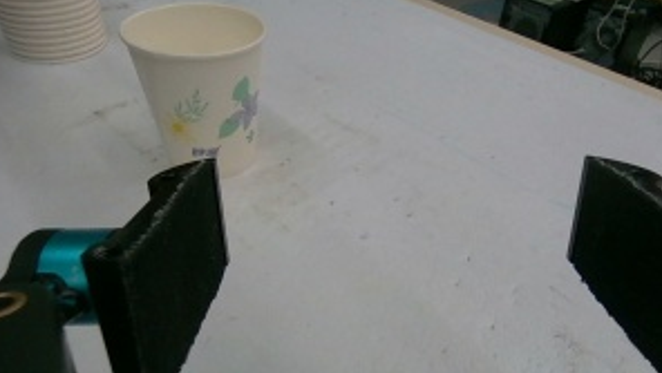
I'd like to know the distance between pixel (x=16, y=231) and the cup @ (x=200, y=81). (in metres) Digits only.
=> 0.121
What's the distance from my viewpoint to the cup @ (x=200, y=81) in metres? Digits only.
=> 0.242
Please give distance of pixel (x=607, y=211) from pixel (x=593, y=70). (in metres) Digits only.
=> 0.409
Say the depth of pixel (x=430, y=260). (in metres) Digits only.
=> 0.247
